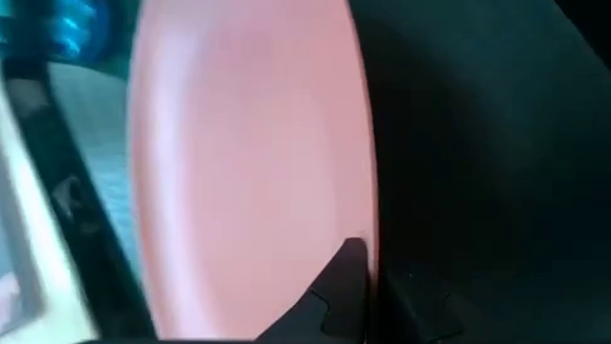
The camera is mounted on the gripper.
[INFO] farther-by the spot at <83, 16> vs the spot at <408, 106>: 4.5 inches
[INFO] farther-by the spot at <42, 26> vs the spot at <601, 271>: 6.0 inches
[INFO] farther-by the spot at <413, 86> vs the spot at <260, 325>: 1.1 inches
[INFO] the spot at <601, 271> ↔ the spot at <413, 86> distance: 4.4 inches
